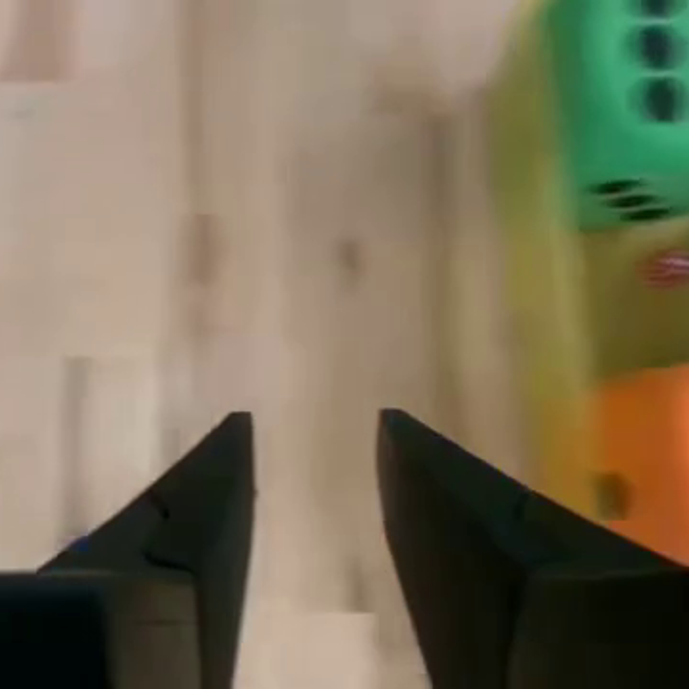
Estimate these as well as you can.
Looking at this frame, should the TCP go left to align with the green die?
A) Yes
B) No
Answer: B
If I'm looking through this camera, how far away is the green die?
A) 0.130 m
B) 0.328 m
C) 0.082 m
D) 0.206 m
Answer: D
